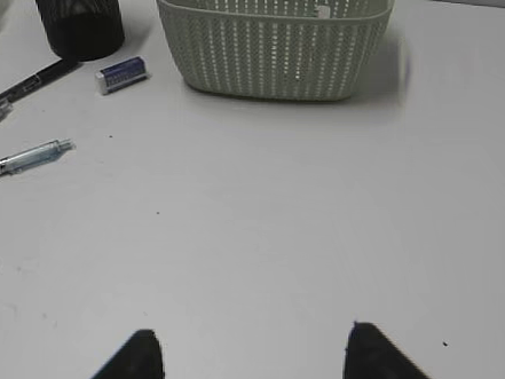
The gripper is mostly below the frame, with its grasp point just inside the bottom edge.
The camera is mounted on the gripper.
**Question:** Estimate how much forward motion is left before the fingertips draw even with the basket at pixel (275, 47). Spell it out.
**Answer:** forty-one centimetres

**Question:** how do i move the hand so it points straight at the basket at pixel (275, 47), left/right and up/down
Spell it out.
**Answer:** two centimetres right; three centimetres up

